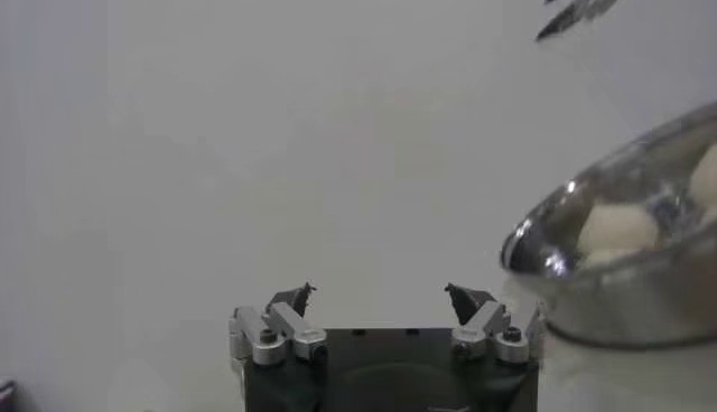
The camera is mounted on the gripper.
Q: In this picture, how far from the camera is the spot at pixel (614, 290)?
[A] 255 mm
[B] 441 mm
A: [A]
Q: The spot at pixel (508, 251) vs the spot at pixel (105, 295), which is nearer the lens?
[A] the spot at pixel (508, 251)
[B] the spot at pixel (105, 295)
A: [A]
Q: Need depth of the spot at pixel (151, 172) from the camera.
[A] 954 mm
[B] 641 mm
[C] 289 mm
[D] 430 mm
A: [B]
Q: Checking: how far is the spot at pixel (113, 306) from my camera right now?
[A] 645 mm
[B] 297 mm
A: [A]
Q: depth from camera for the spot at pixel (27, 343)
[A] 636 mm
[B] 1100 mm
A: [A]
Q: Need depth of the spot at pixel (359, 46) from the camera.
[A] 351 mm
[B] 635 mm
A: [B]
